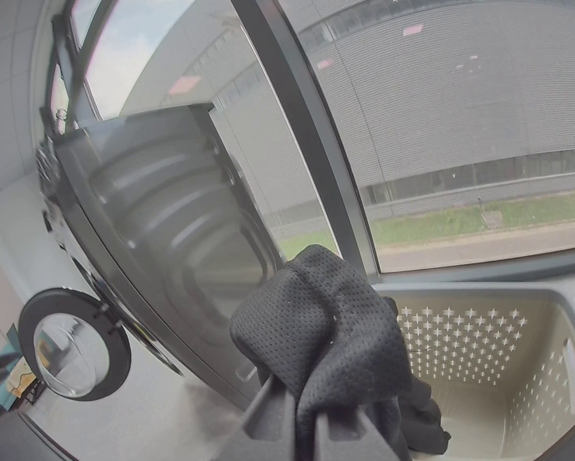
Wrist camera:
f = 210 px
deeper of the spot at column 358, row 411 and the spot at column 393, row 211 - The spot at column 393, row 211
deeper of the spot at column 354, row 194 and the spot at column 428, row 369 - The spot at column 354, row 194
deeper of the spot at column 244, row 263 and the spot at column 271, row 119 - The spot at column 271, row 119
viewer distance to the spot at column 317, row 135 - 532 millimetres
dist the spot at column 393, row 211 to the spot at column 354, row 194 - 155 millimetres
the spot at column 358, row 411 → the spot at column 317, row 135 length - 576 millimetres
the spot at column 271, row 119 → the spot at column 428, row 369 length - 877 millimetres
